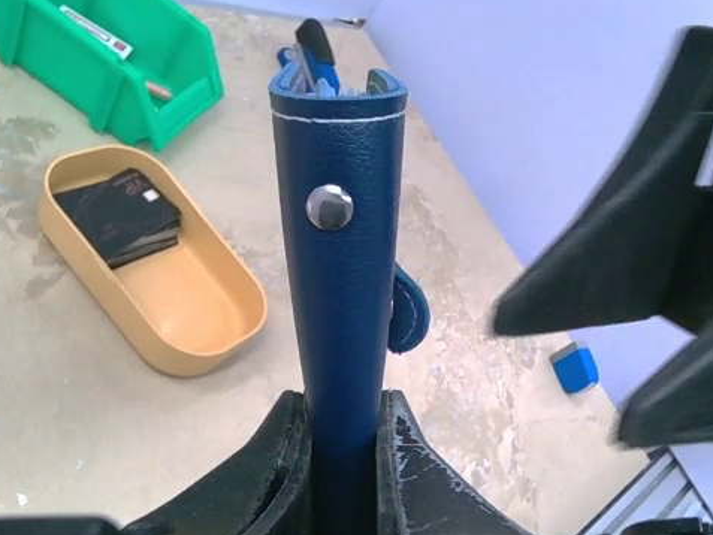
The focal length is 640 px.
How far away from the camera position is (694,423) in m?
0.156

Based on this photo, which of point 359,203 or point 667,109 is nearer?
point 359,203

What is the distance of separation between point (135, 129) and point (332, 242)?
51.4 cm

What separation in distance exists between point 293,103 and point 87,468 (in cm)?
38.9

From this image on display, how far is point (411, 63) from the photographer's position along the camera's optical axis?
37.10 inches

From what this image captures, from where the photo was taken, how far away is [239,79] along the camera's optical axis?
72.8 centimetres

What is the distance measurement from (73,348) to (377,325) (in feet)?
1.325

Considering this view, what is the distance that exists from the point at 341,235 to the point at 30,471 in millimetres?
379

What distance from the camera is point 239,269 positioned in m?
0.519

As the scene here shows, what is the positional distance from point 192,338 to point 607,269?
360mm

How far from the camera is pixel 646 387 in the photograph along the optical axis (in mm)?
152

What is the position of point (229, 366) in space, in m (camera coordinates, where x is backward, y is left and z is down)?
(-0.509, 0.100, 0.079)

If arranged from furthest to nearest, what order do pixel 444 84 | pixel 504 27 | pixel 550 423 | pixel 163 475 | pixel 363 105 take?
pixel 444 84 → pixel 504 27 → pixel 550 423 → pixel 163 475 → pixel 363 105

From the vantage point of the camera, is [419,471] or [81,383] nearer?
[419,471]

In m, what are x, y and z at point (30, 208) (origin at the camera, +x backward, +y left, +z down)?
(-0.494, 0.245, -0.044)

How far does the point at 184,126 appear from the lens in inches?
23.53

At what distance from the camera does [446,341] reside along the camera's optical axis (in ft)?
2.182

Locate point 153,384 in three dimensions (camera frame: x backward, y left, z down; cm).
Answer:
(-46.5, 14.6, 8.5)

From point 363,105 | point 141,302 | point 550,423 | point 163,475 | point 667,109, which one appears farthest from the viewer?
point 550,423

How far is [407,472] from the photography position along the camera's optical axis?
0.300ft

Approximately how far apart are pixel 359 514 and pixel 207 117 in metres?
0.632

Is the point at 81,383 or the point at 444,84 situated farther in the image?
the point at 444,84

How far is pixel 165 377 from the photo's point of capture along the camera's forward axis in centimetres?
47.4
